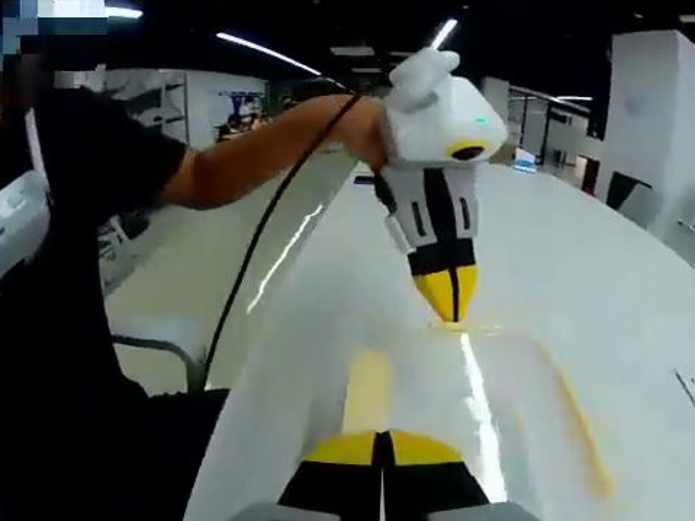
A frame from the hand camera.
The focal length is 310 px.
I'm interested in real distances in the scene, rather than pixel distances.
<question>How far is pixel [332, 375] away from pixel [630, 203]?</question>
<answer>roughly 198.0 centimetres</answer>
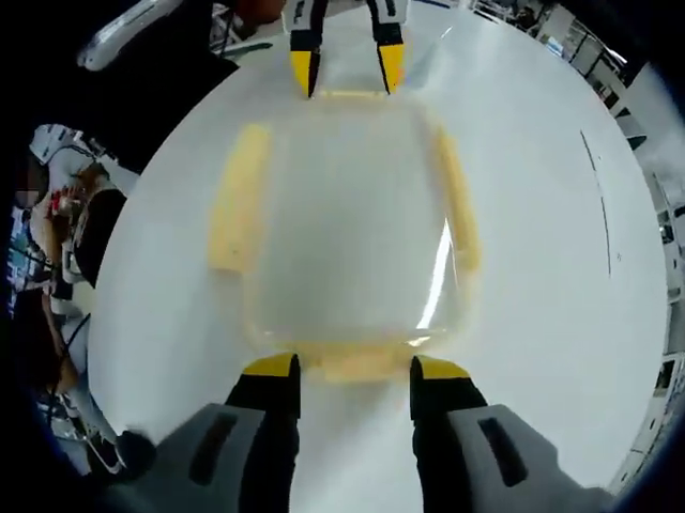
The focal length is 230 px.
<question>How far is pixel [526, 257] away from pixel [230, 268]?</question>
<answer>roughly 21.7 centimetres</answer>
